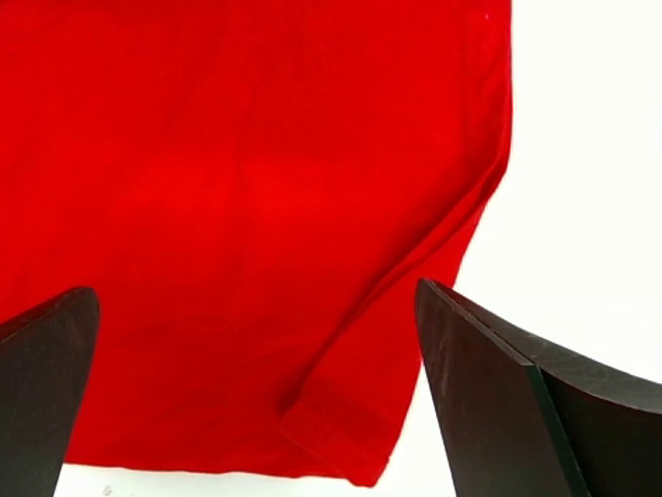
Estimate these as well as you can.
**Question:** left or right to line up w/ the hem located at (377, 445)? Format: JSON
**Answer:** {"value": "right"}

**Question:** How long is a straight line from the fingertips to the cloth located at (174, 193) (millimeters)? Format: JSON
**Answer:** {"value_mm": 134}

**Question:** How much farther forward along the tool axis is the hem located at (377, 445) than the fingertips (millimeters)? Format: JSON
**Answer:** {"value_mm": 11}

